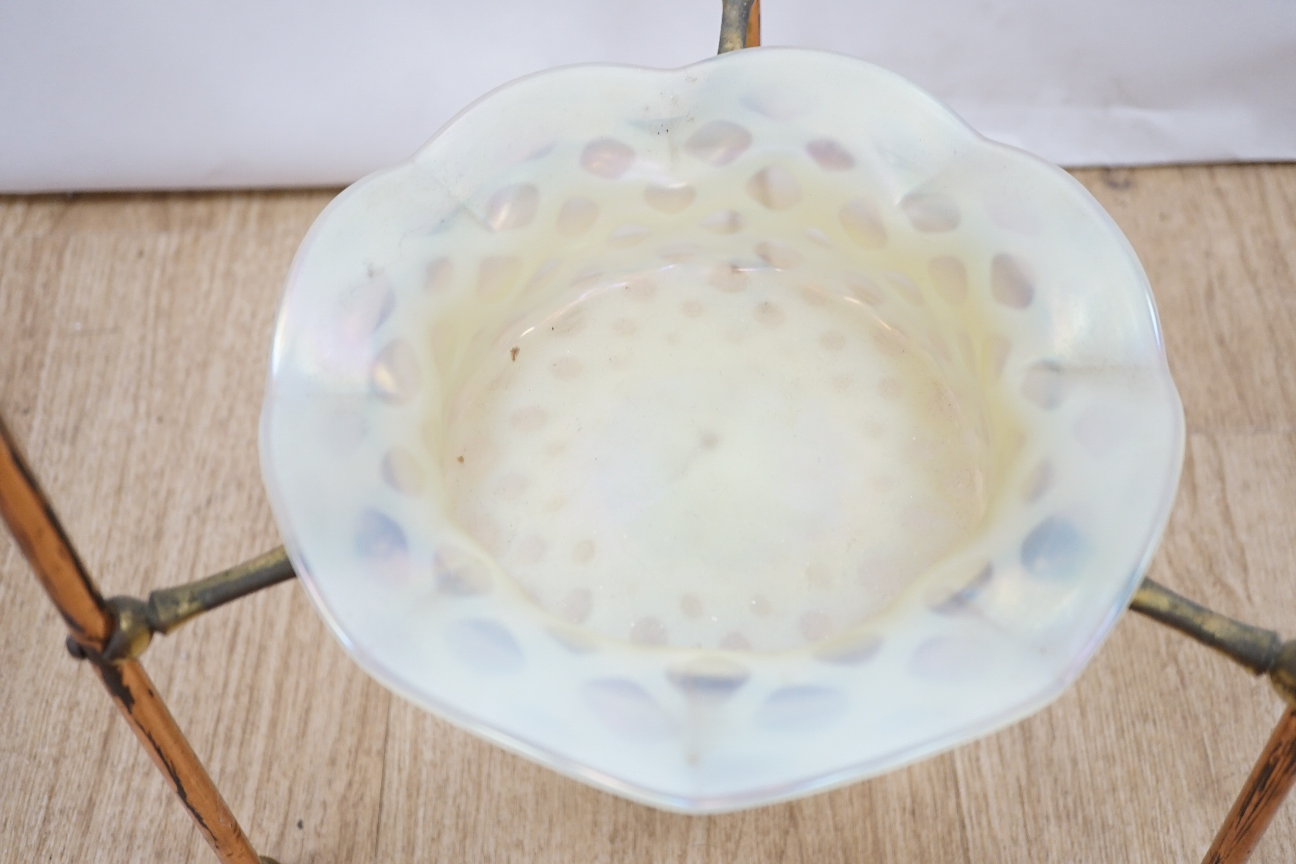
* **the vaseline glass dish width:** 23.0 centimeters.
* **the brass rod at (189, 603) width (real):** 0.8 centimeters.
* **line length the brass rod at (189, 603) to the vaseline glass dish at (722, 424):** 14.3 centimeters.
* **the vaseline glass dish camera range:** 49.0 centimeters.
